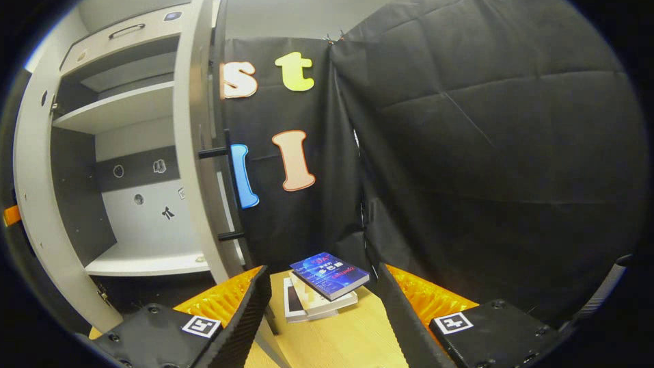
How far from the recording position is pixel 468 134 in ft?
1.74

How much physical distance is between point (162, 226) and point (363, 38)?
3.880ft

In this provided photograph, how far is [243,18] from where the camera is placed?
842 mm

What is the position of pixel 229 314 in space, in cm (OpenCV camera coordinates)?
(-4.7, 7.3, 8.2)

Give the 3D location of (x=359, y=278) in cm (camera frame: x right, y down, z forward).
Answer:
(10.2, 33.9, 63.0)

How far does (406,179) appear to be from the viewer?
839 millimetres

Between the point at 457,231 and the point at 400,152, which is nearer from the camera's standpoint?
the point at 457,231

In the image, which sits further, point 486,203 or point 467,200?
point 467,200

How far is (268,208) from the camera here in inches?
38.02

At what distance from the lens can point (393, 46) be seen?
67.3cm

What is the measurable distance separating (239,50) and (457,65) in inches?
37.86

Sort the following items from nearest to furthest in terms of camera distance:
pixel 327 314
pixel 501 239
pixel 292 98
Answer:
pixel 501 239 < pixel 327 314 < pixel 292 98

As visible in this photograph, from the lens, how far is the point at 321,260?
0.79 meters

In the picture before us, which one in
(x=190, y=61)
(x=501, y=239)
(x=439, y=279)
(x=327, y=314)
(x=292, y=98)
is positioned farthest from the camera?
(x=292, y=98)

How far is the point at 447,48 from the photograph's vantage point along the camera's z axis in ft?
1.58

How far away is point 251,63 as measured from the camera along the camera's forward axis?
87.2cm

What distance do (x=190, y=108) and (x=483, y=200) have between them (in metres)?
0.72

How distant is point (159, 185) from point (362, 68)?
965 mm

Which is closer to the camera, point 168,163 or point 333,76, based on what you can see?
point 168,163

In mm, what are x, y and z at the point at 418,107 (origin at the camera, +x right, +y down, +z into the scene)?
(317, -295, 668)

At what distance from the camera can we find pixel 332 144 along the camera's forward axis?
1.08 metres

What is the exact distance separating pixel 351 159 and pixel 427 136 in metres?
0.45

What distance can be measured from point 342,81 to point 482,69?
2.451ft
